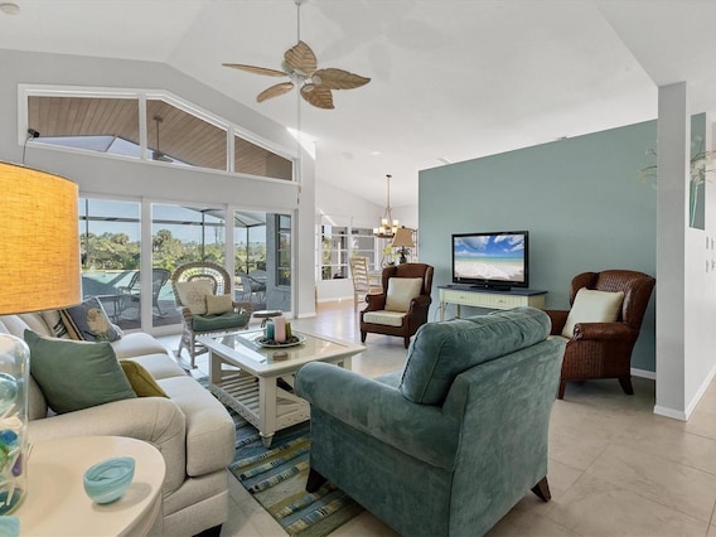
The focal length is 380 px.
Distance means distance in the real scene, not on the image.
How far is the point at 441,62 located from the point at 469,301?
2.76 meters

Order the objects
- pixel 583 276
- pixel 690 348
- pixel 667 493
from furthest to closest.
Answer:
pixel 583 276, pixel 690 348, pixel 667 493

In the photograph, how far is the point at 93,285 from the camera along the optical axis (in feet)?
17.0

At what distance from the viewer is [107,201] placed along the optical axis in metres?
5.23

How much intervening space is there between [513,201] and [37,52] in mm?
6011

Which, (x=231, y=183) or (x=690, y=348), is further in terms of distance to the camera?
(x=231, y=183)

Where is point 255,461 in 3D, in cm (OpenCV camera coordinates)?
(-59, 111, 220)

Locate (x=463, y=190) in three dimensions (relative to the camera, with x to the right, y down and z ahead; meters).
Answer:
(1.50, -1.10, 5.30)

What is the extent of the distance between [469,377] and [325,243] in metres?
8.31

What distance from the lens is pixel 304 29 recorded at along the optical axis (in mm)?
4003

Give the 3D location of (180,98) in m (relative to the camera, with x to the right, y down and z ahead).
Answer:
(-2.53, -2.43, 5.54)

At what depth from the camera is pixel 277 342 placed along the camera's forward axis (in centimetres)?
297

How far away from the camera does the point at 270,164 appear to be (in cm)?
667

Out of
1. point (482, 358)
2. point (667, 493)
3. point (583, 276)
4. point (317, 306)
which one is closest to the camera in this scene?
point (482, 358)

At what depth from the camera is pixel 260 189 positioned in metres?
6.43

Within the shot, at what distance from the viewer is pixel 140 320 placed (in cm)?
550

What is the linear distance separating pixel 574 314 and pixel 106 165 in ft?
19.1

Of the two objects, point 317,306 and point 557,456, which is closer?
point 557,456

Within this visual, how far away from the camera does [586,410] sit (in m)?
2.86

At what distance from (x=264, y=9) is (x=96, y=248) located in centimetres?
369

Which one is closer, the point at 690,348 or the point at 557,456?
the point at 557,456

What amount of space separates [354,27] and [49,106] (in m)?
3.87

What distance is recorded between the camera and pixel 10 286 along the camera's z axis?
2.34 feet
